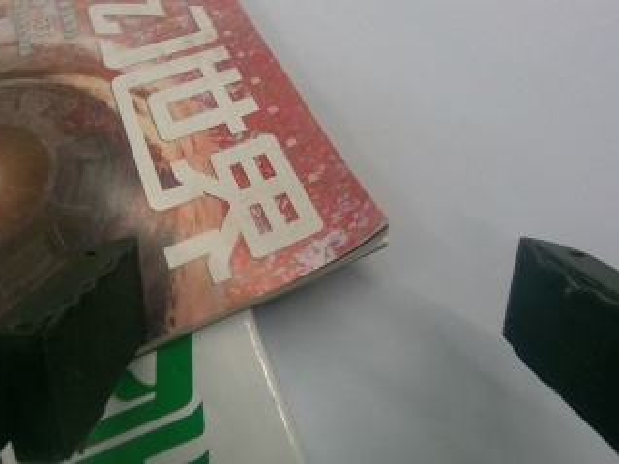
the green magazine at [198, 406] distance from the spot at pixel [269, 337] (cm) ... 2.8
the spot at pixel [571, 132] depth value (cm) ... 15.2
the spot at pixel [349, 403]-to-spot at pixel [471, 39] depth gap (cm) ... 6.4
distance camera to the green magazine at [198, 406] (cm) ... 10.1
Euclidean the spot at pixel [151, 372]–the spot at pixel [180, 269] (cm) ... 2.6
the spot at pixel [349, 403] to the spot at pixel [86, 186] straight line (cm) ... 9.1
